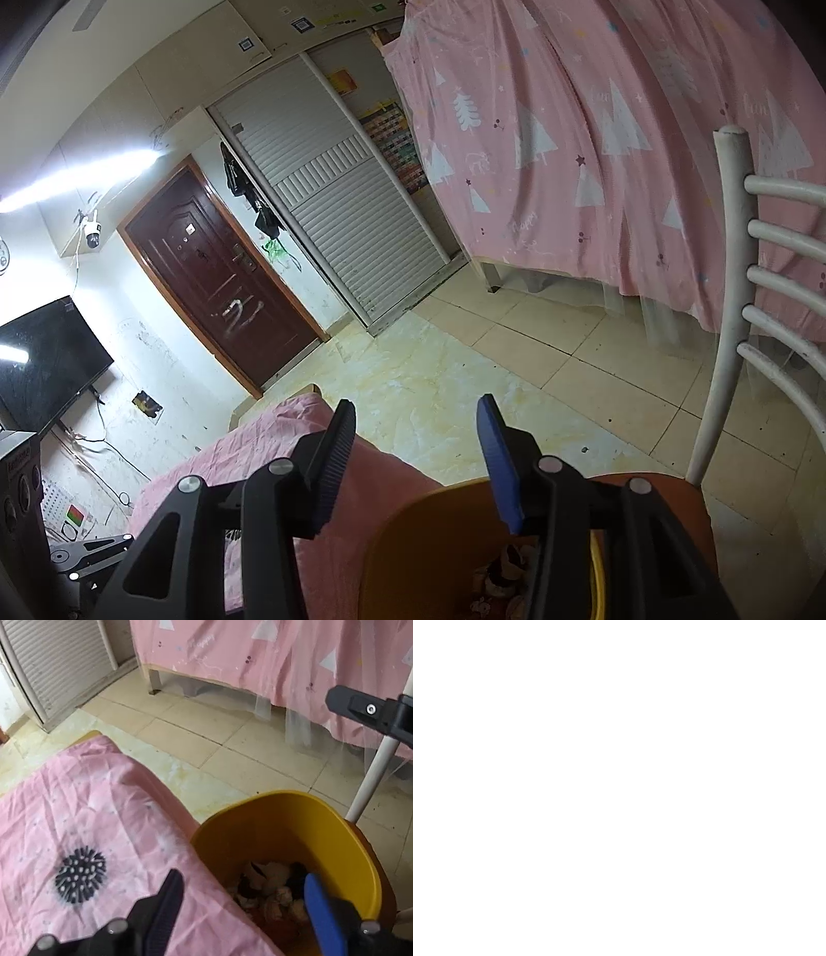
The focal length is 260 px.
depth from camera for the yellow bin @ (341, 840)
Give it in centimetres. 30.8
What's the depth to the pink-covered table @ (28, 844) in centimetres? 21.0
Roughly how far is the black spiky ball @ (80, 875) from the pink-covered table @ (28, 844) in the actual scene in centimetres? 8.2
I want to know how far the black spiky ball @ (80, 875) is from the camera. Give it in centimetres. 18.4
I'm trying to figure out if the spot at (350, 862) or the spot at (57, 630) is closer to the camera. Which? spot at (350, 862)
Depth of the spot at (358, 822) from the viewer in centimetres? 94.9
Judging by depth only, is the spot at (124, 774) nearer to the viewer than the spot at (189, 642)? yes
